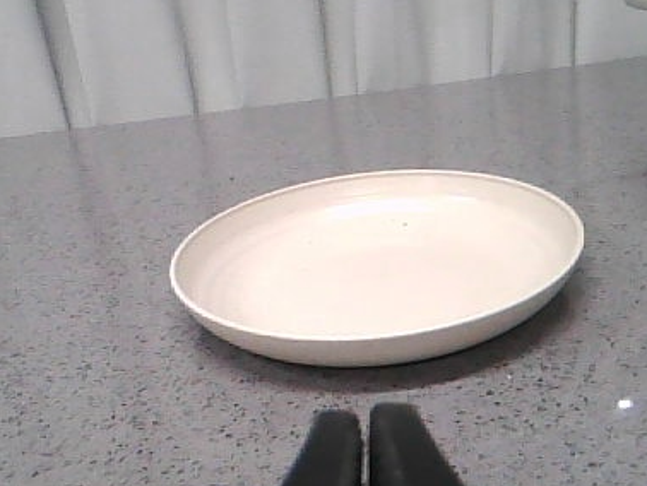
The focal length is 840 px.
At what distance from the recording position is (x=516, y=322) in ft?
1.11

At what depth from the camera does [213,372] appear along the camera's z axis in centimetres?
34.8

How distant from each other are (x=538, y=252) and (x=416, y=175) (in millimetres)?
118

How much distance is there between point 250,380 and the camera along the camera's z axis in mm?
339

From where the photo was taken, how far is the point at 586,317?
352mm

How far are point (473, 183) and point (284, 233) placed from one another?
10.9cm

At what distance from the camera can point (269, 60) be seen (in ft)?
2.64

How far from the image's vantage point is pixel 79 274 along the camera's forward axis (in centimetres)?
46.1

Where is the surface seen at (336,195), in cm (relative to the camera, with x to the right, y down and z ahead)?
(0.7, -2.7, 49.3)

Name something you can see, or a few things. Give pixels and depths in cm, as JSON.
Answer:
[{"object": "cream plate", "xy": [375, 264], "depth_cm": 41.7}]

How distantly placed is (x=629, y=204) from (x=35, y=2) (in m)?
0.56

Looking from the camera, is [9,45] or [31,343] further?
[9,45]

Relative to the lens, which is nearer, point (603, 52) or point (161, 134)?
point (161, 134)

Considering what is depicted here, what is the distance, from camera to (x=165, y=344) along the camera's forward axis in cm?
37.6

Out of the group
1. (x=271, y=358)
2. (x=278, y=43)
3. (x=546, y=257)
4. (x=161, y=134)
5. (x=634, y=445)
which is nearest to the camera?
(x=634, y=445)

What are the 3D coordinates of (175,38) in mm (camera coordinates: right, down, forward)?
(-138, -190, 795)

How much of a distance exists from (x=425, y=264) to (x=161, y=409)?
0.490 ft

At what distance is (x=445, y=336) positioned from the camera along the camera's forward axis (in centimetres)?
32.2
